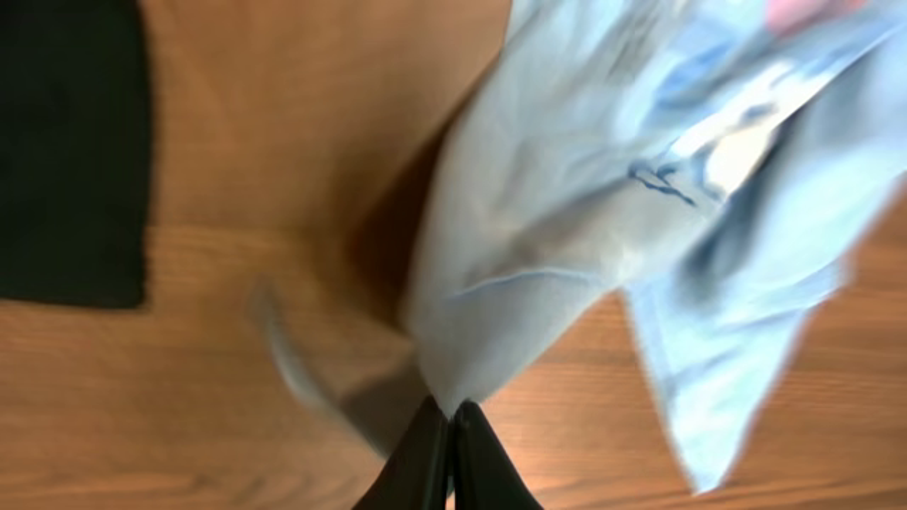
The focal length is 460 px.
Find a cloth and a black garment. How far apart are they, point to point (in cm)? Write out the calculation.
Cloth: pixel (603, 197), depth ≈ 25.9 cm
Black garment: pixel (74, 58), depth ≈ 23.0 cm
Offset across the image ≈ 28.3 cm
Depth offset = 25.9 - 23.0 = 2.9 cm
Total distance = √(offset across the image² + depth offset²) = √(28.3² + 2.9²) = 28.4 cm
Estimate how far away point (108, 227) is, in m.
0.251
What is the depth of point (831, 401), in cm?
29.5
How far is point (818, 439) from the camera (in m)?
0.302
